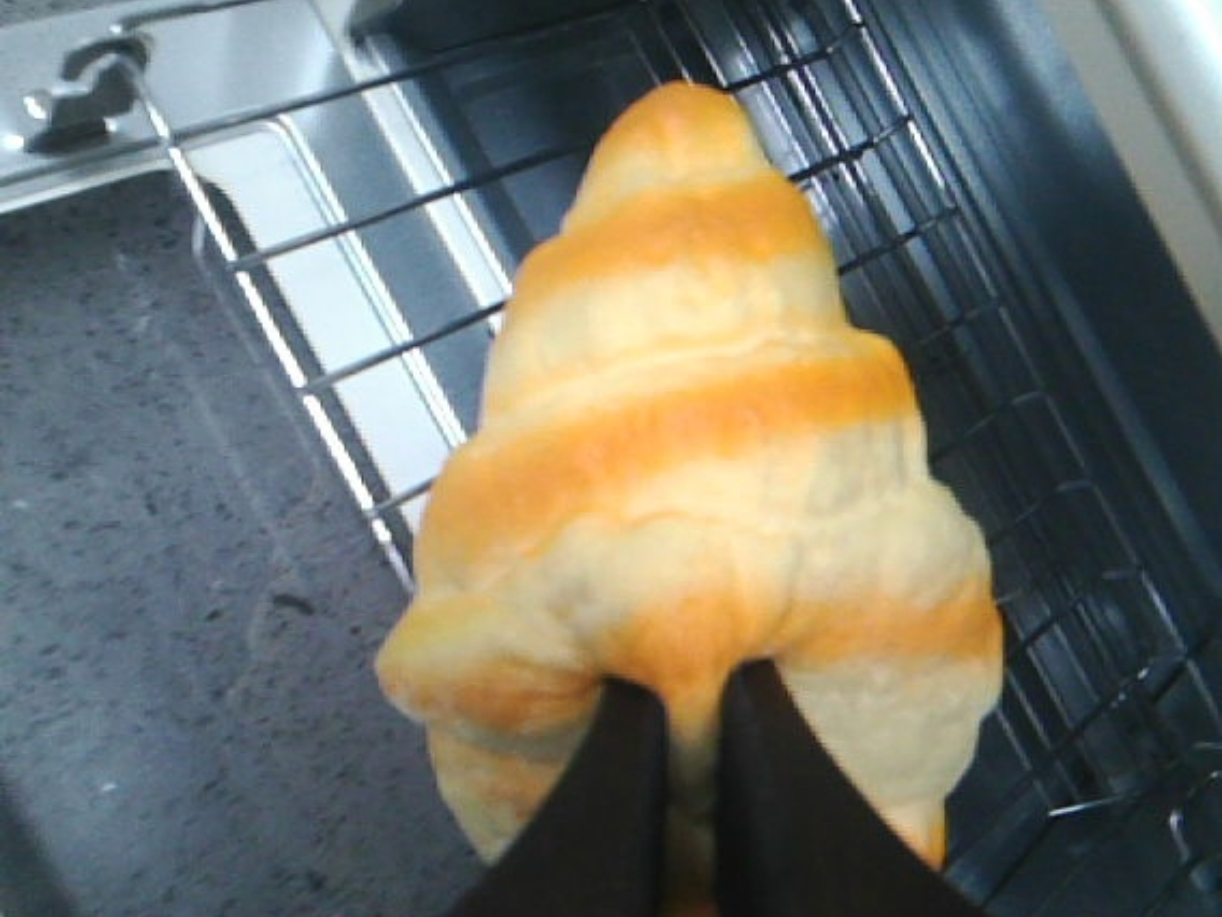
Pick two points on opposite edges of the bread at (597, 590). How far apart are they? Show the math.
Actual size ≈ 7.0 cm
Endpoints: (399, 706), (915, 407)
Size in pixels = √((915 - 399)² + (706 - 407)²) = 596 px
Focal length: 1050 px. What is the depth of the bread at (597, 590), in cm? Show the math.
Depth = focal length × actual size / size in pixels = 1050 × 7.0 / 596 = 12.3 cm
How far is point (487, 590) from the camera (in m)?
0.117
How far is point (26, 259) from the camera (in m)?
0.222
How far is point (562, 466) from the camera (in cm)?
11.7
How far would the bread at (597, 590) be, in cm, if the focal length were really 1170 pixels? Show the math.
Depth = focal length × actual size / size in pixels = 1170 × 7.0 / 596 = 13.7 cm
